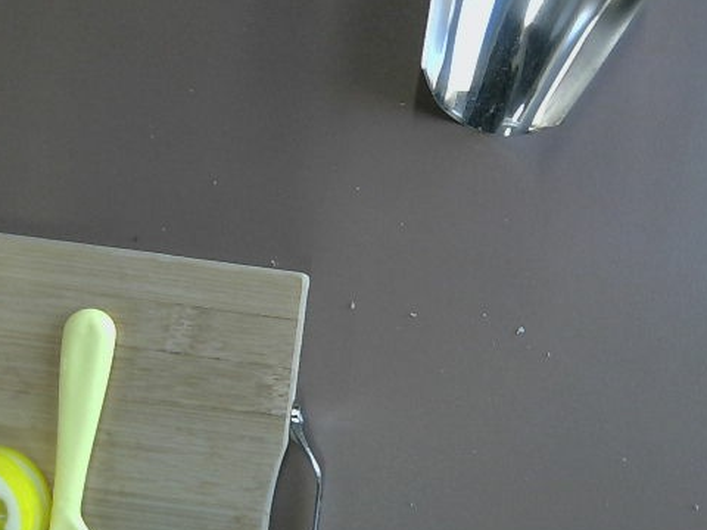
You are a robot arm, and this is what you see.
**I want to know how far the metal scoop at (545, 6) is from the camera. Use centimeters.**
approx. 29.4 centimeters

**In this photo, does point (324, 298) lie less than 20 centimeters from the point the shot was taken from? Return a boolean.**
false

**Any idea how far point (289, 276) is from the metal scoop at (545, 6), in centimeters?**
approx. 16.5 centimeters

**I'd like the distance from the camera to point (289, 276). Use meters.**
approx. 0.310 meters

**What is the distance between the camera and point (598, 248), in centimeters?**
approx. 31.9 centimeters

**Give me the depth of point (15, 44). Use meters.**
approx. 0.324 meters

